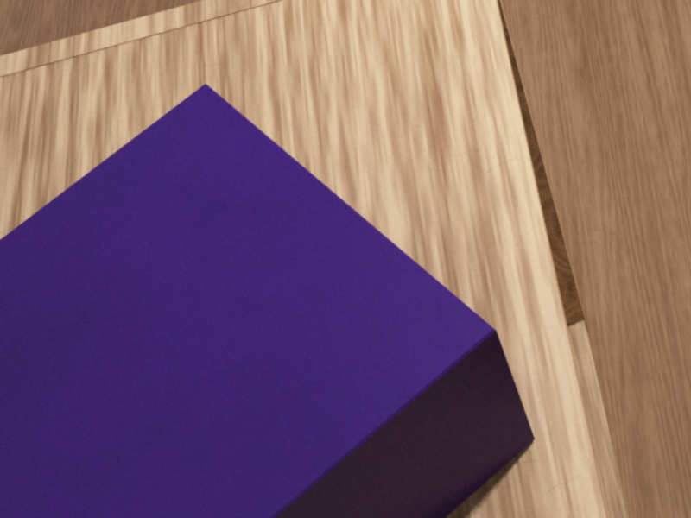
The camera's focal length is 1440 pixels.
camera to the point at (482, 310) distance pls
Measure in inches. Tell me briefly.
Roughly 21.5 inches.
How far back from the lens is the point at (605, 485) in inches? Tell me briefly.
Roughly 32.9 inches.
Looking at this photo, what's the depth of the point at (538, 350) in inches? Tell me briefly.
About 20.8 inches from the camera.
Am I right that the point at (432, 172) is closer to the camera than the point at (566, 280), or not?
yep
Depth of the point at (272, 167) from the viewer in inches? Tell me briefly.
Approximately 20.5 inches.
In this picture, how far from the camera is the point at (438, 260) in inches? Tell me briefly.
Estimated at 22.3 inches.
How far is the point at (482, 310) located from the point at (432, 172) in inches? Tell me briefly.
roughly 3.0 inches
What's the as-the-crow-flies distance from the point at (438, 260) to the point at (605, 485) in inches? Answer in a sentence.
That's roughly 12.7 inches.
